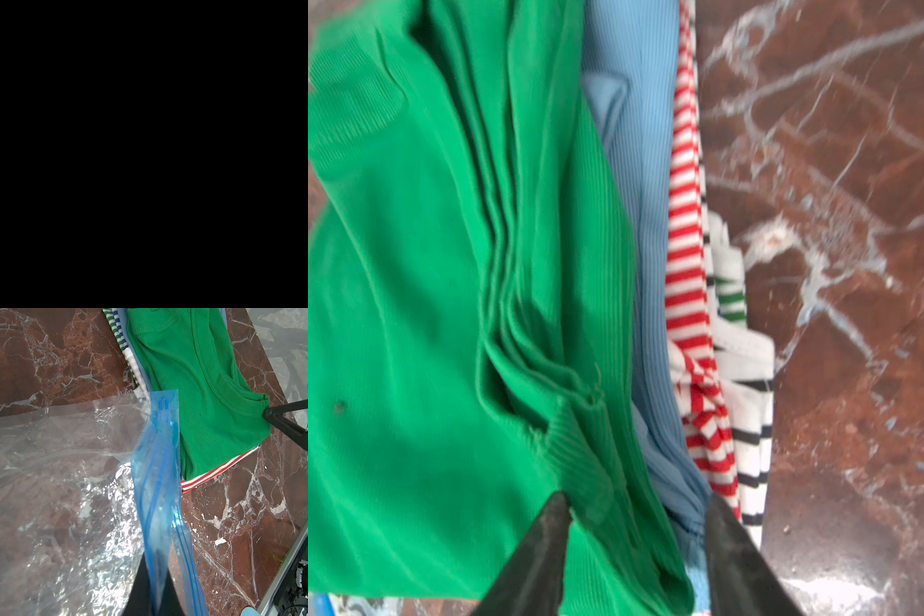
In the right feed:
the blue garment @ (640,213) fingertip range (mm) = 105
